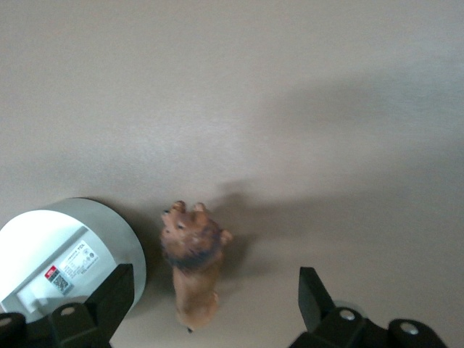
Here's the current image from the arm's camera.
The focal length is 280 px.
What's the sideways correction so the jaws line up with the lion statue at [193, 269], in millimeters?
Left by 13 millimeters
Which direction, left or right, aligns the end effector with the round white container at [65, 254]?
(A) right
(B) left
B
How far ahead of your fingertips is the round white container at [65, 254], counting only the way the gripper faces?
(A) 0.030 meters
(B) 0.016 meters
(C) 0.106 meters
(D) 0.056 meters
D
